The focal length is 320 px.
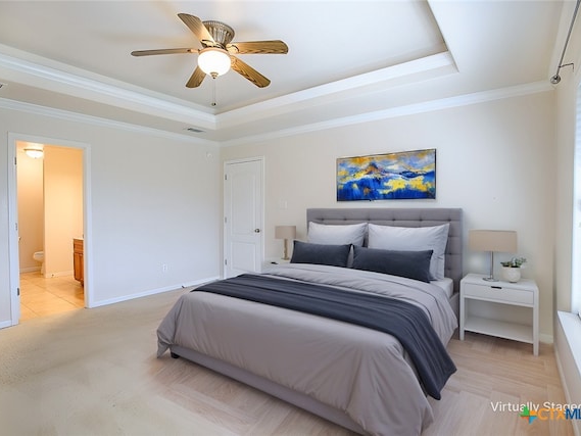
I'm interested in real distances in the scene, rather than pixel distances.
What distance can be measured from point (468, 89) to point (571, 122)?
1.04 m

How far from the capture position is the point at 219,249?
18.8 feet

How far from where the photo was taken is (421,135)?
3678 millimetres

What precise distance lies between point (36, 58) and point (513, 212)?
4768 mm

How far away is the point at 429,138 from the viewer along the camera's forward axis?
3630mm

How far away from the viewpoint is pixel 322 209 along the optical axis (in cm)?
435

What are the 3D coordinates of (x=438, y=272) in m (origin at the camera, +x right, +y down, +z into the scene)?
(1.47, 0.54, 3.23)

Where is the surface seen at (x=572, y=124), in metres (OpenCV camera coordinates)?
(2.03, -0.68, 2.38)

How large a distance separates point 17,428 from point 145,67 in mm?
3035

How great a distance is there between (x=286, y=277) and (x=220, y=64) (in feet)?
6.36

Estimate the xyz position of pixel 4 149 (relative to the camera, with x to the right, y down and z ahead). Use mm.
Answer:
(-3107, -743, 3373)

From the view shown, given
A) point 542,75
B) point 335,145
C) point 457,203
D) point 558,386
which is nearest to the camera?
point 558,386

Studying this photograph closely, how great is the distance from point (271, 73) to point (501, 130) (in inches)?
93.8

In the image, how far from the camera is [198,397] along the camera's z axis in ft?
7.13

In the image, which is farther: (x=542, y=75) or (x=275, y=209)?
(x=275, y=209)

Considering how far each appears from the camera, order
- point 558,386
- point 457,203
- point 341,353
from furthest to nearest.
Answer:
point 457,203 > point 558,386 > point 341,353

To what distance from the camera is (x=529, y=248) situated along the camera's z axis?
10.3 ft

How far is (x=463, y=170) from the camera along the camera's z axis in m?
3.45

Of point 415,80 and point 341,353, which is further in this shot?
point 415,80

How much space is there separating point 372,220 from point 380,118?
1232 mm

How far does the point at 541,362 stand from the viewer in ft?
8.82

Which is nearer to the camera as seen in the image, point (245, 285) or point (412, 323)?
point (412, 323)

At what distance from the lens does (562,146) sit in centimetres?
272
